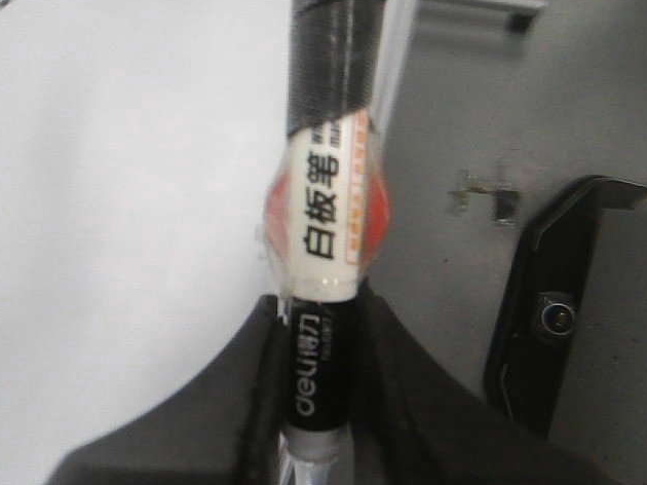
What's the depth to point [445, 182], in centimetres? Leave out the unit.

105.3

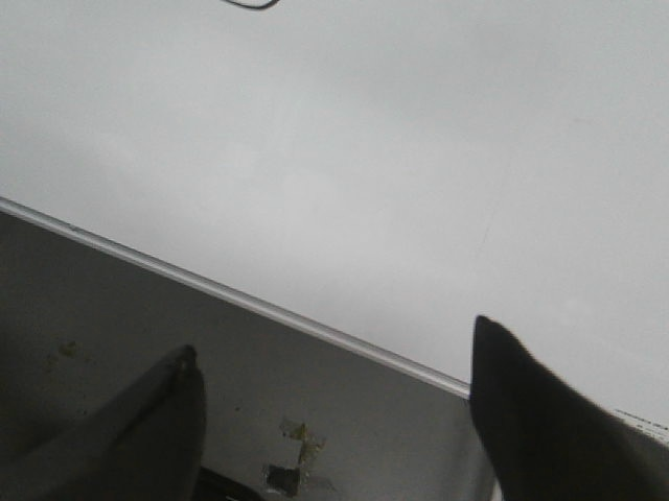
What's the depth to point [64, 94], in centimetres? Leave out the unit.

41.7

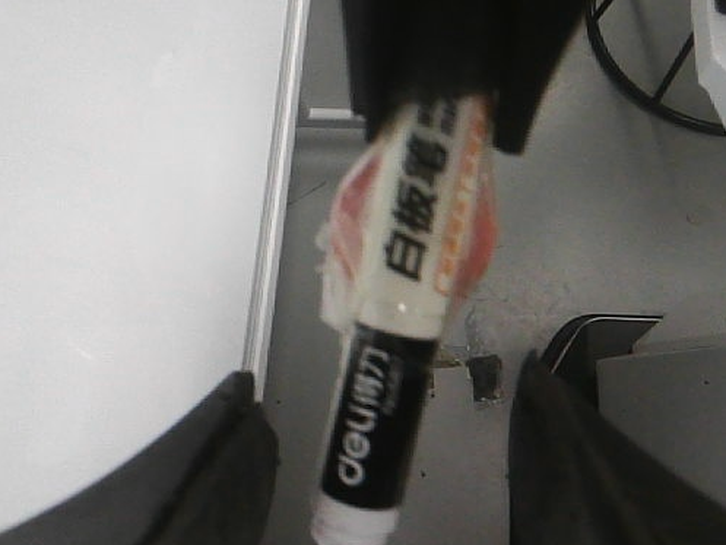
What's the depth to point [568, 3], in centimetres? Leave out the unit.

9.6

